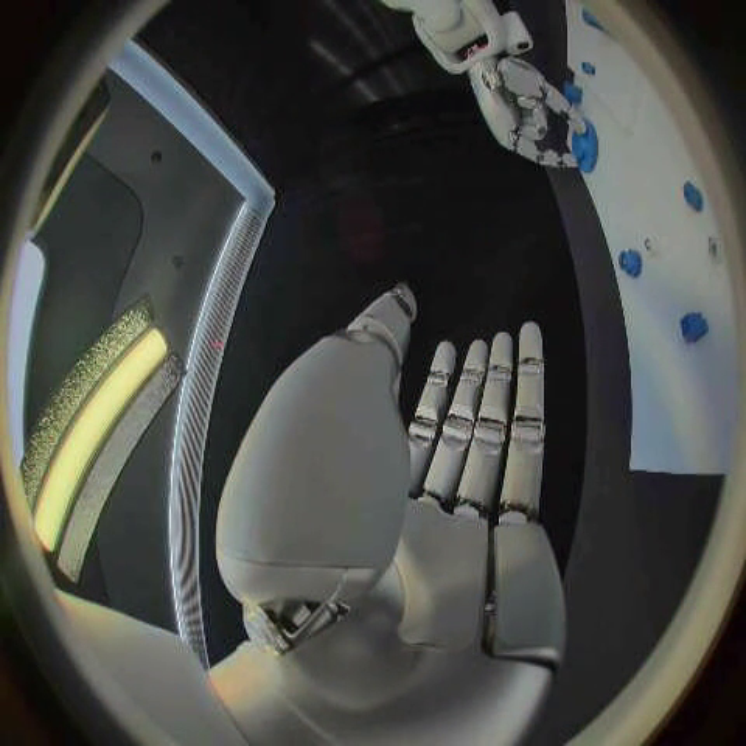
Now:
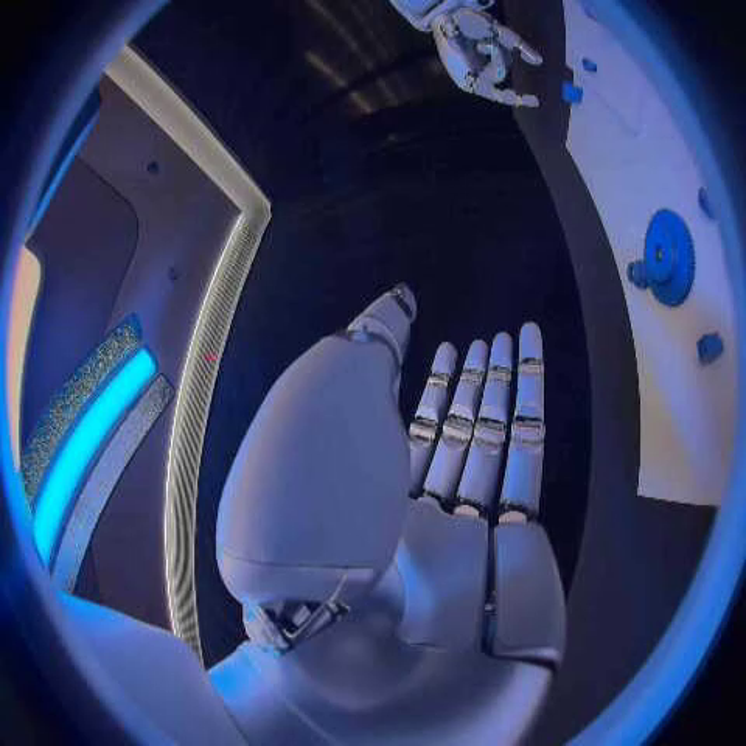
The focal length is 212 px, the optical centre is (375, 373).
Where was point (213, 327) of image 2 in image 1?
[217, 313]
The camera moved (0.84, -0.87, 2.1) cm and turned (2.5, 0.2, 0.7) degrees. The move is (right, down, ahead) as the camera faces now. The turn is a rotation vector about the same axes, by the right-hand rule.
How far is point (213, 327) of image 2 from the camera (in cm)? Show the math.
In image 1: (217, 313)
Lens distortion: too large to triangulate
Estimated depth ≈ 108.1 cm
